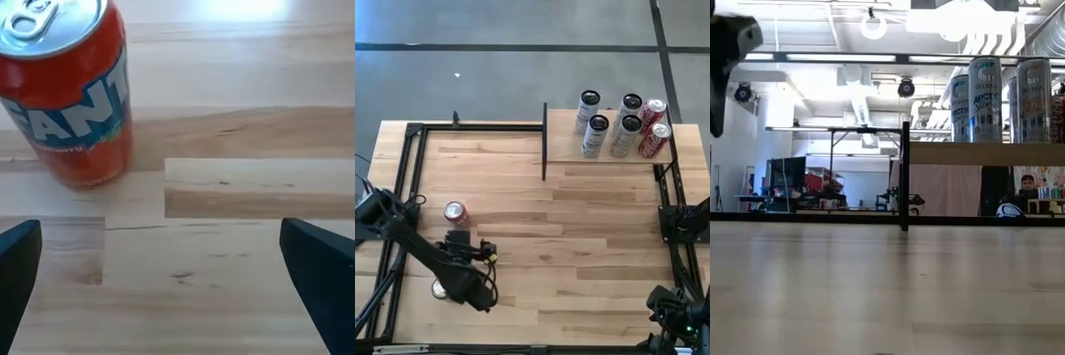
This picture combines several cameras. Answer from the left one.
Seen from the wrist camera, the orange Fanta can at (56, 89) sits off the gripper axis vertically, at 46 millimetres up.
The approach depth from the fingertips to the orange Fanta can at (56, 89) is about 34 millimetres.
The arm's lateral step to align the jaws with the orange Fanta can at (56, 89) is 40 millimetres to the left.
